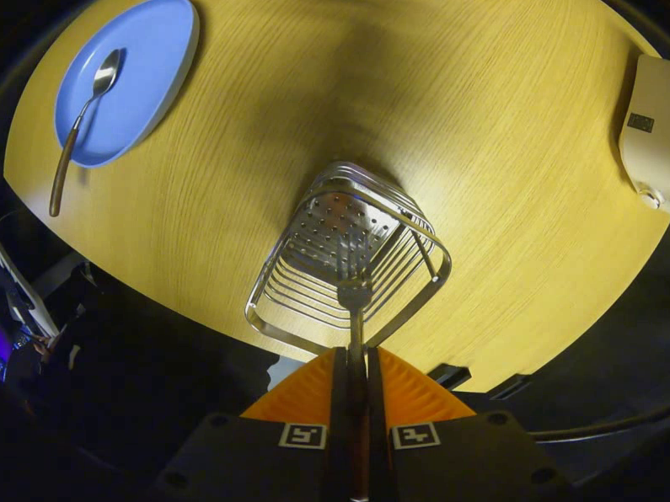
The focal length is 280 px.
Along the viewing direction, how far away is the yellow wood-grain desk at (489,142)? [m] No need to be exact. around 0.17 meters
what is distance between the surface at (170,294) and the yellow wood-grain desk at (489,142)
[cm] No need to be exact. around 36 centimeters
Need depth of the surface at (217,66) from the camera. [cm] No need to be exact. around 15 centimeters
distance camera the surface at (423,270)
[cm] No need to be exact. around 23 centimeters
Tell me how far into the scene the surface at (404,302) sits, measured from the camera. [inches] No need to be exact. around 10 inches
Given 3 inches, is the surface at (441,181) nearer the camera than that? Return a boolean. false
